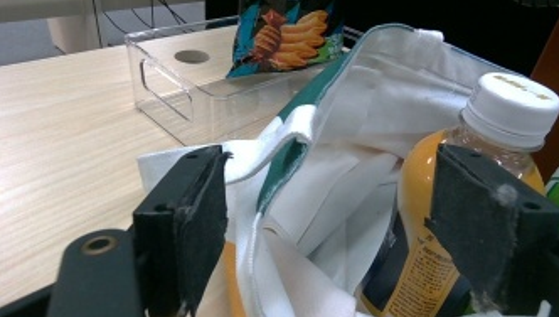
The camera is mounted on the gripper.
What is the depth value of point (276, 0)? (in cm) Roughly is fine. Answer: 38 cm
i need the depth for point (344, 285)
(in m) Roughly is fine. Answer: 0.24 m
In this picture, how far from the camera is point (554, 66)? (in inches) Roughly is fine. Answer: 7 in
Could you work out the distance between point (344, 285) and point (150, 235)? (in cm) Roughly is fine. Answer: 20 cm
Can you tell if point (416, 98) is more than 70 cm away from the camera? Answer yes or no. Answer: No
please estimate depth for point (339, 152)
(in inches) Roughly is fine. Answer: 13 in
